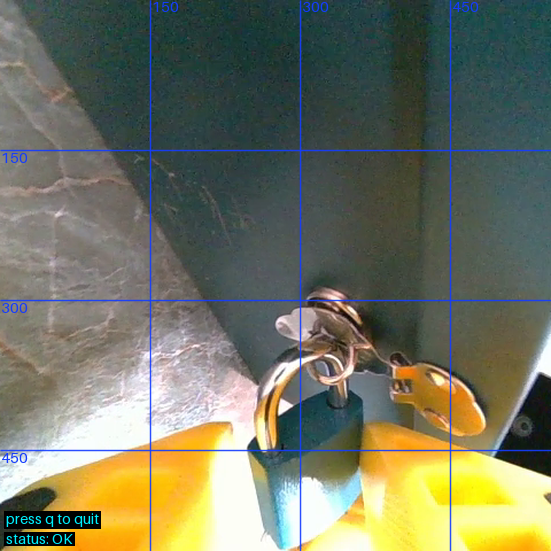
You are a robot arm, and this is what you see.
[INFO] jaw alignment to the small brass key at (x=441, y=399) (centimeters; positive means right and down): (2.6, -1.5)
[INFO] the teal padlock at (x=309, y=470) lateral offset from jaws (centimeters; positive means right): 0.2
